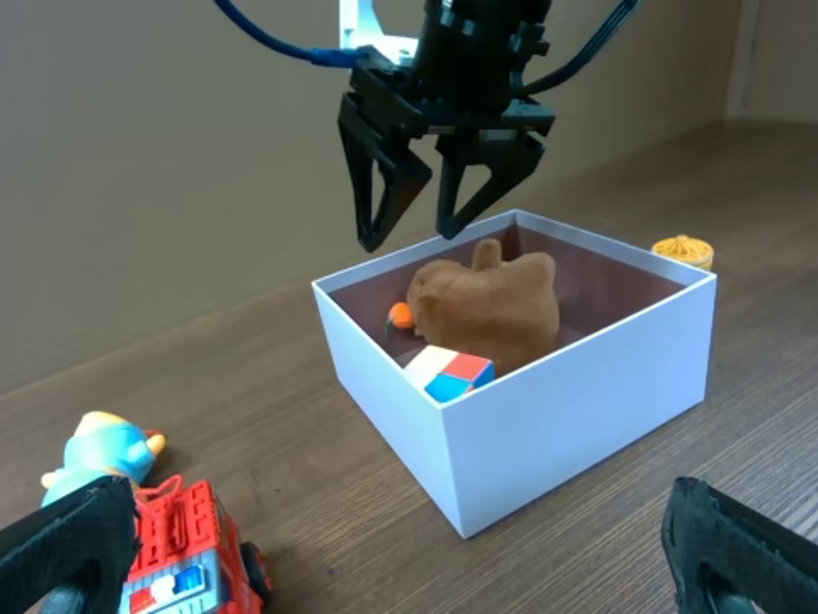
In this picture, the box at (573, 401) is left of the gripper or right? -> In this image, the box at (573, 401) sits on the gripper's right.
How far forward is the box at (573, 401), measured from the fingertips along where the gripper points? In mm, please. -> In the pointing direction, the distance still to close between the jaws and the box at (573, 401) is 169 millimeters.
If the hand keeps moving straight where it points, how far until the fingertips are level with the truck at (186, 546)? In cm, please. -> To be level with the truck at (186, 546), the gripper must still advance 10.0 centimeters.
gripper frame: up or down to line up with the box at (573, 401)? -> In gripper coordinates, the vertical direction toward the box at (573, 401) is down.
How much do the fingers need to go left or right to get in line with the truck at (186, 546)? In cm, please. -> The lateral shift required before the jaws line up with the truck at (186, 546) is 9.4 centimeters to the left.
